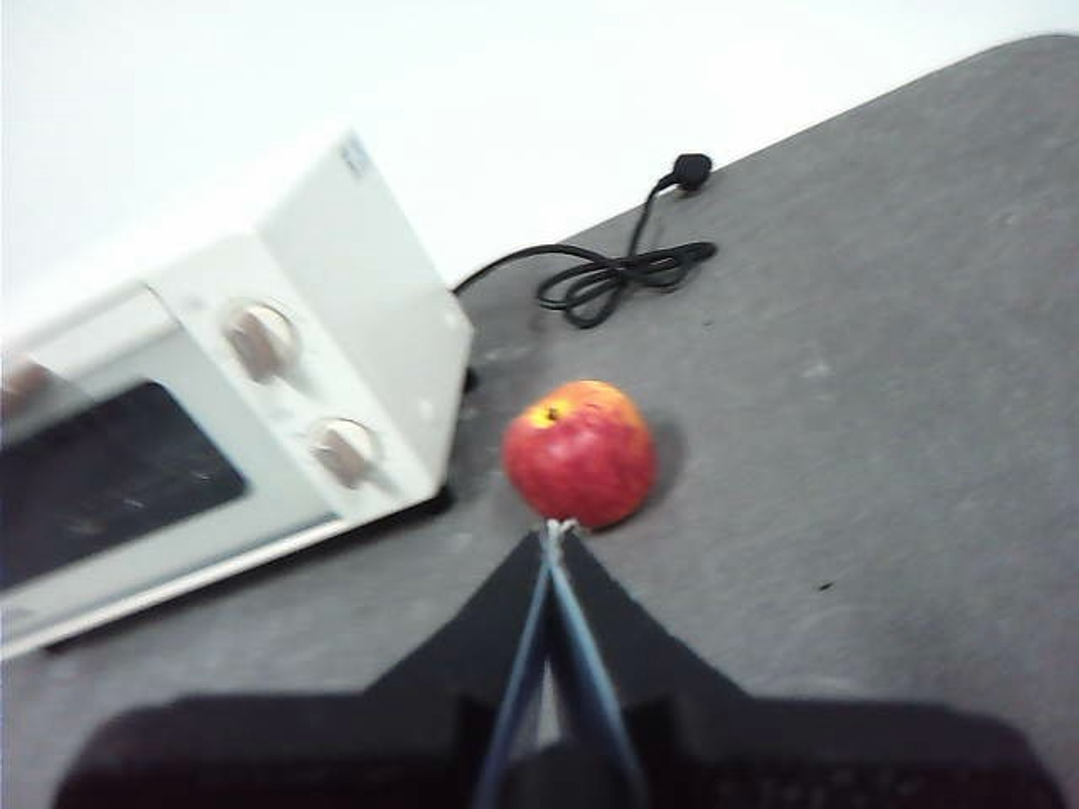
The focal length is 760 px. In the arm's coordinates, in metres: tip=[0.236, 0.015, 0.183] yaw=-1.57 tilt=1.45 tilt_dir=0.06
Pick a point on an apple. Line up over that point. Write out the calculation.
Apple: at (577, 452)
Where the gripper would land: below the picture
Error right in the picture ≈ -0.033 m
Error up in the picture ≈ 0.203 m
Picture right, in the arm's axes = (cos(yaw), sin(yaw)) = (cos(-1.57), sin(-1.57)) = (0.001, -1.000)
Picture up, in the arm's axes = (-sin(yaw), cos(yaw)) = (1.000, 0.001)
Move = error right × picture right + error up × picture up = -0.033 × (0.001, -1.000) + 0.203 × (1.000, 0.001) = (0.203, 0.033) m
Target = tip + move = (0.236, 0.015) + (0.203, 0.033) = (0.439, 0.048) m
Distance to move = √(0.203² + 0.033²) = 0.206 m
Lined up before moving (within 0.02 m)? 0.206 ≥ 0.02, so no
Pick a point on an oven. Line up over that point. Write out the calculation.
Oven: at (221, 388)
Where the gripper would land: below the picture
Error right in the picture ≈ -0.198 m
Error up in the picture ≈ 0.247 m
Picture right, in the arm's axes = (cos(yaw), sin(yaw)) = (cos(-1.57), sin(-1.57)) = (0.001, -1.000)
Picture up, in the arm's axes = (-sin(yaw), cos(yaw)) = (1.000, 0.001)
Move = error right × picture right + error up × picture up = -0.198 × (0.001, -1.000) + 0.247 × (1.000, 0.001) = (0.247, 0.198) m
Target = tip + move = (0.236, 0.015) + (0.247, 0.198) = (0.483, 0.213) m
Distance to move = √(0.247² + 0.198²) = 0.317 m
Lined up before moving (within 0.02 m)? 0.317 ≥ 0.02, so no
